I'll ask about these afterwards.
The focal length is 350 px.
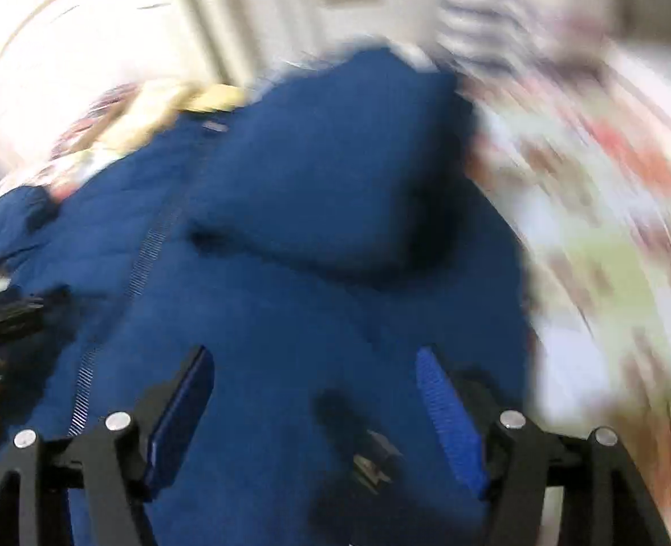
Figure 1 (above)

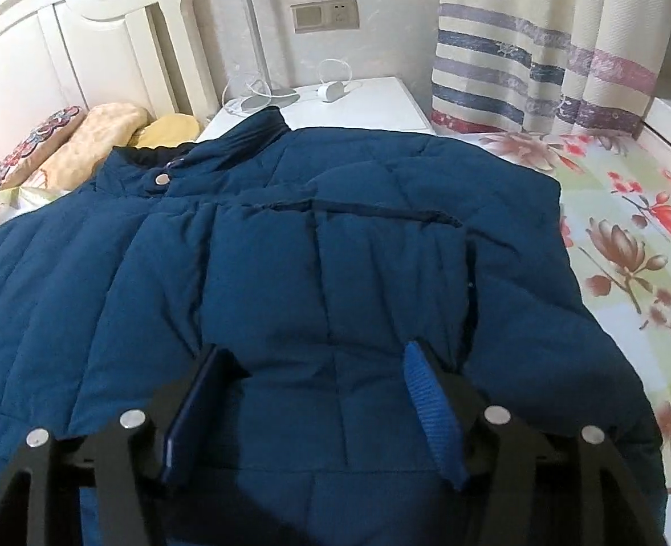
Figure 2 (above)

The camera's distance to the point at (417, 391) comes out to 0.103m.
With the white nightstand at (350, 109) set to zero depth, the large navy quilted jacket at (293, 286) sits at -0.605m.
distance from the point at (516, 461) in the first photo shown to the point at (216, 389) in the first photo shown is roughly 0.153m
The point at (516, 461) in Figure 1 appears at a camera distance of 0.061m.
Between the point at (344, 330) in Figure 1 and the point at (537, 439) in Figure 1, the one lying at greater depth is the point at (344, 330) in Figure 1.
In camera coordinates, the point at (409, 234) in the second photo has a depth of 0.143m.
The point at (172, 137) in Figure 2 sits 0.785m from the camera.
